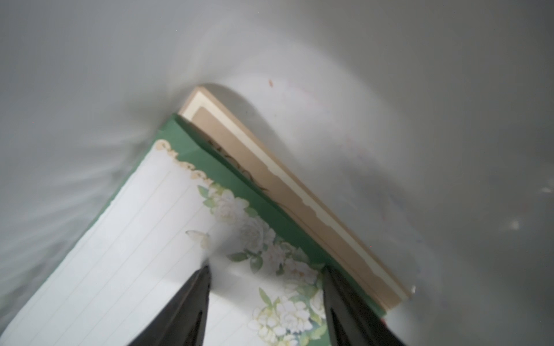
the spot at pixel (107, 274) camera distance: 9.1cm.
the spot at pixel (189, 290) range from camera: 7.8cm.
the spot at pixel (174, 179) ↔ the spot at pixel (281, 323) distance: 8.0cm.
